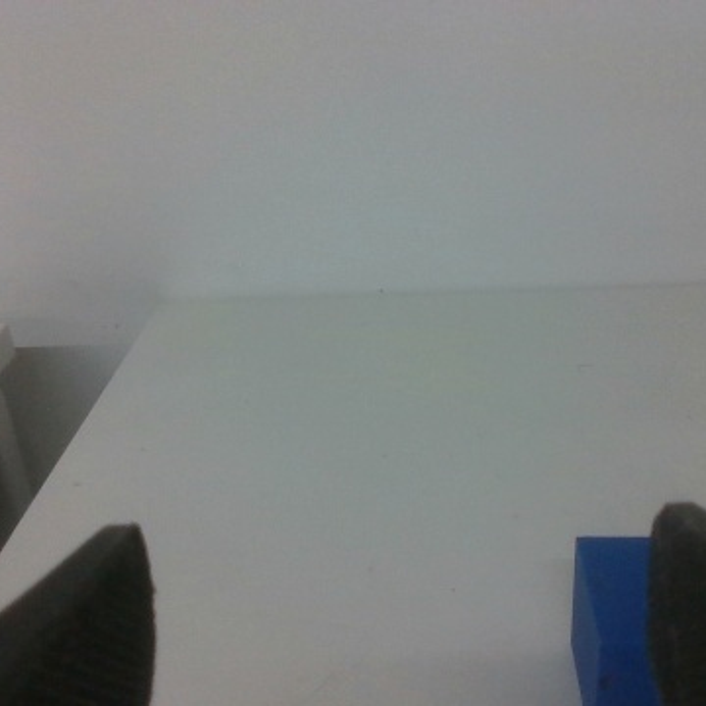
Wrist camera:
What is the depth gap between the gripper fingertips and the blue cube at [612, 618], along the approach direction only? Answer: ~0.122 m
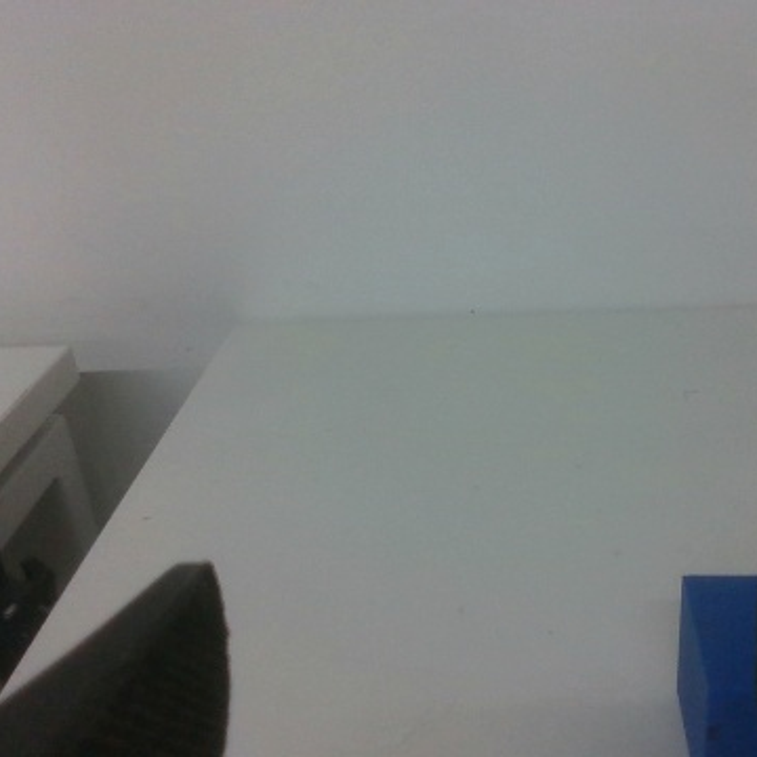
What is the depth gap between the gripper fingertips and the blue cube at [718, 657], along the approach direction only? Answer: ~0.122 m
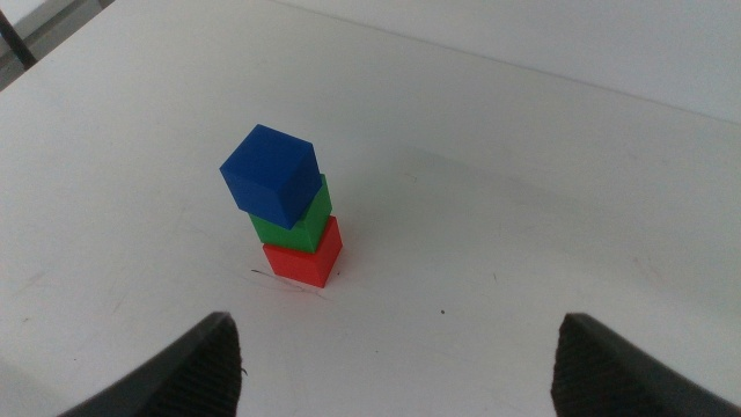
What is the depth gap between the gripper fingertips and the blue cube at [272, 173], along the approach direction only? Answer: ~0.258 m
